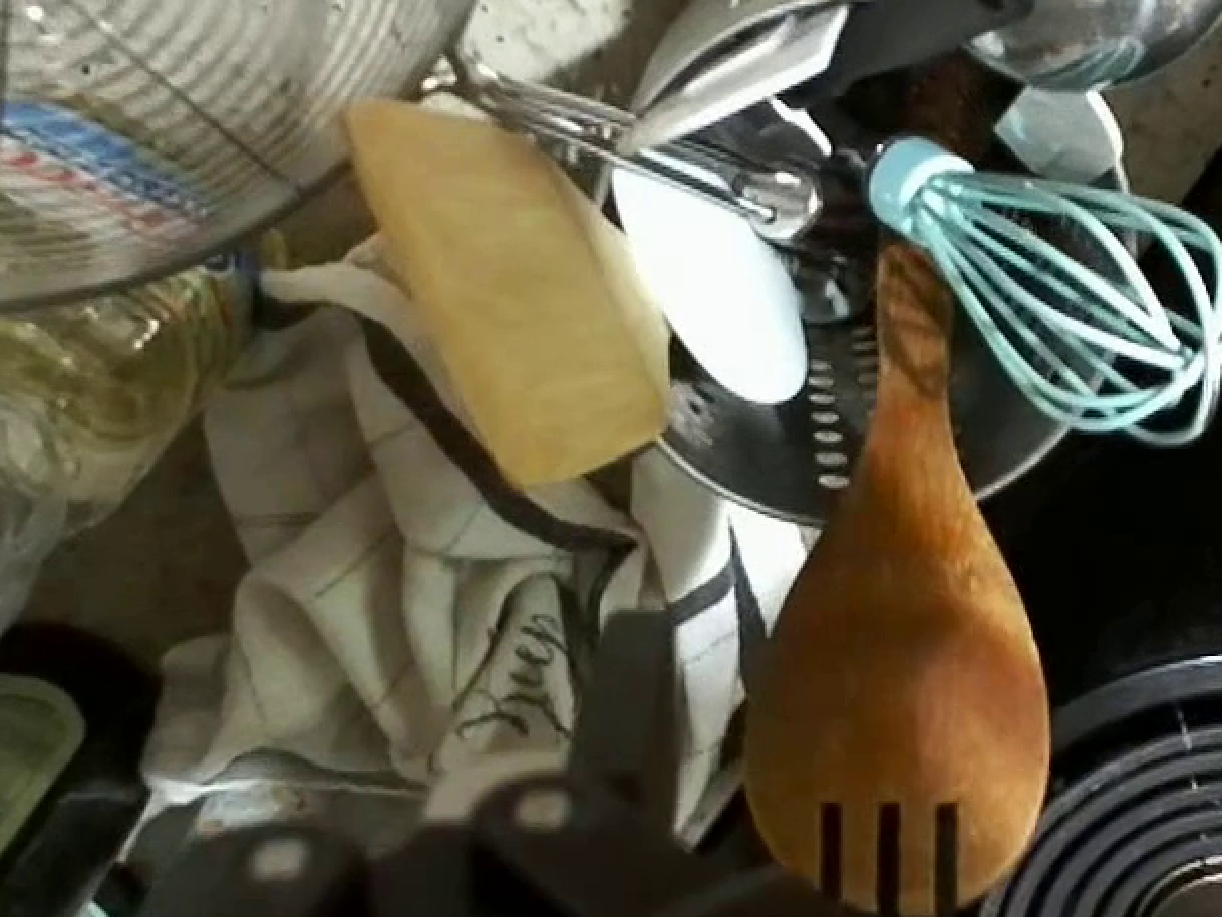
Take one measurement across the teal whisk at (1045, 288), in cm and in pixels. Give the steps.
Real size ≈ 4.6 cm
Edge pixels: (1018, 390), (1073, 183)
Size in the image = sqrt((1073 - 1018)^2 + (390 - 183)^2) = 214 px
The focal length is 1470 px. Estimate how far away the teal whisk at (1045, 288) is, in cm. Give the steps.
Depth = focal length * real size / size in the image = 1470 * 4.6 / 214 = 31.6 cm
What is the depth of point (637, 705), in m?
0.13
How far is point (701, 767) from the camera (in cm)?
54.1
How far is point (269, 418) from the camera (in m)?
0.47
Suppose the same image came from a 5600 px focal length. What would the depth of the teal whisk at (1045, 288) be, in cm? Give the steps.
Depth = focal length * real size / size in the image = 5600 * 4.6 / 214 = 120.4 cm
